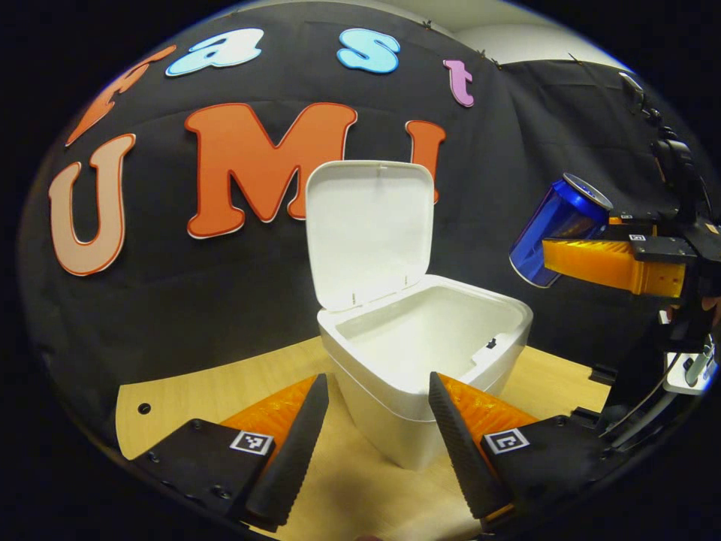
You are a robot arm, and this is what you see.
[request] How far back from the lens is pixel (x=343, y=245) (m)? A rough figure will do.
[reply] about 0.28 m
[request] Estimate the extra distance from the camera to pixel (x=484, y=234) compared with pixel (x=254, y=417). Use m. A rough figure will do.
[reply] about 0.66 m
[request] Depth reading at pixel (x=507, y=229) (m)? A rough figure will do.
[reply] about 0.69 m
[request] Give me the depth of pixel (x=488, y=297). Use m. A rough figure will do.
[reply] about 0.29 m
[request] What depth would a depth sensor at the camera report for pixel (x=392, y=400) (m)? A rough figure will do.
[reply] about 0.16 m
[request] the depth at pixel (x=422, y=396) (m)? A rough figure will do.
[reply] about 0.15 m
